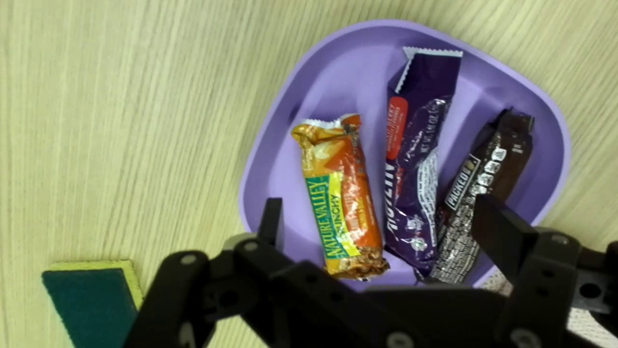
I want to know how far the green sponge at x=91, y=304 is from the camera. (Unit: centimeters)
29.5 cm.
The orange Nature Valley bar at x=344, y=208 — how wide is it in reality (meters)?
0.039 m.
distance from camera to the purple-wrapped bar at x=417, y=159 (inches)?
8.2 in.
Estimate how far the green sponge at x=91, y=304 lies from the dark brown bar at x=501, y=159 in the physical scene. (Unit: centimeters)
33.2 cm.
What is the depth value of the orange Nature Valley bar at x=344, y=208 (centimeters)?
23.1 cm.
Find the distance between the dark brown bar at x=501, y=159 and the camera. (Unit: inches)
8.2 in.
